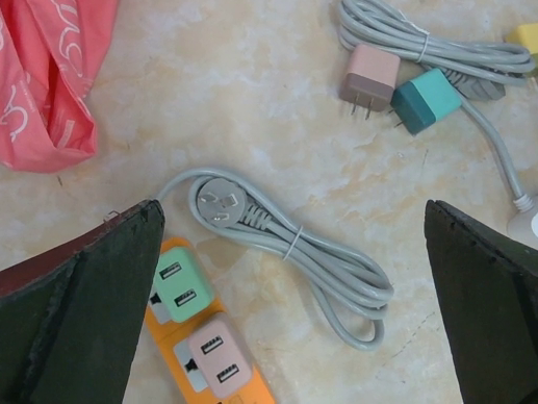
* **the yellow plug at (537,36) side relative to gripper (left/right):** right
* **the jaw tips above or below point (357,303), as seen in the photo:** above
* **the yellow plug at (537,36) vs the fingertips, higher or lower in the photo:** higher
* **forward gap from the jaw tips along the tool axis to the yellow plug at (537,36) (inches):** 10.3
